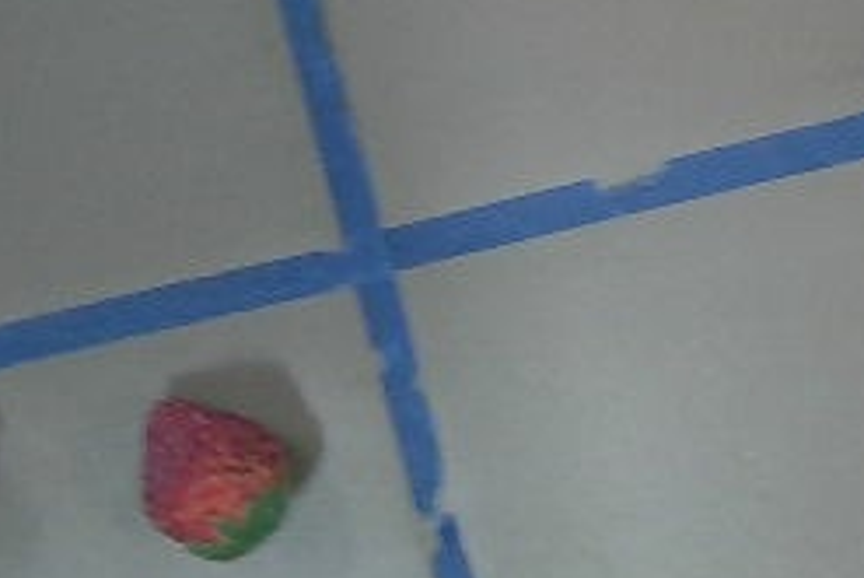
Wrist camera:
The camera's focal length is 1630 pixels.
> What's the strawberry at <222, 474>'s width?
1.2 inches
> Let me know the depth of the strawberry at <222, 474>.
14.0 inches
